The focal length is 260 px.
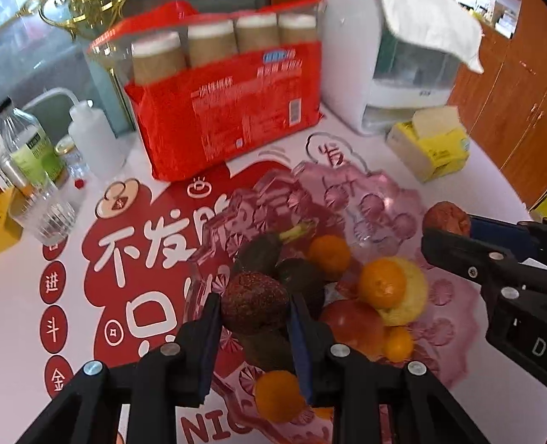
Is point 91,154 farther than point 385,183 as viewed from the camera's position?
Yes

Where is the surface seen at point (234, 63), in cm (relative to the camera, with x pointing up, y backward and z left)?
(18.1, -25.3, 4.0)

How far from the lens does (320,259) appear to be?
24.4cm

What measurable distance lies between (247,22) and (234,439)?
17.63 inches

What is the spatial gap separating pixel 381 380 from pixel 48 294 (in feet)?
1.210

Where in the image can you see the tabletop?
(20, 288)

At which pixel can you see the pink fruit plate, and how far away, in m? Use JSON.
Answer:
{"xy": [386, 204], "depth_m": 0.268}

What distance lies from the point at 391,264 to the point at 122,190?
0.353 metres

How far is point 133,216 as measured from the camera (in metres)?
0.305

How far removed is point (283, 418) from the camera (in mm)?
134

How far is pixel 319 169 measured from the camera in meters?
0.268

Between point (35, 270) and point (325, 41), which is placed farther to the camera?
point (325, 41)

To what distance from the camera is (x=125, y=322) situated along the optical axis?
0.229m

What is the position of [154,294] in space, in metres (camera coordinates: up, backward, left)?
(-0.077, -0.250, 0.128)

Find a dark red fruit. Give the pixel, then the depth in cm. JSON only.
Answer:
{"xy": [254, 302], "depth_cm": 10.2}

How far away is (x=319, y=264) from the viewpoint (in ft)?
0.800

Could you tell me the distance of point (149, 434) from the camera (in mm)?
39

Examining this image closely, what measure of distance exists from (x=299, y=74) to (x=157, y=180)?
9.82 inches

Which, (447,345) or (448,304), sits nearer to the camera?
(447,345)

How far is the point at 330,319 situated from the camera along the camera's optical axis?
0.620 ft
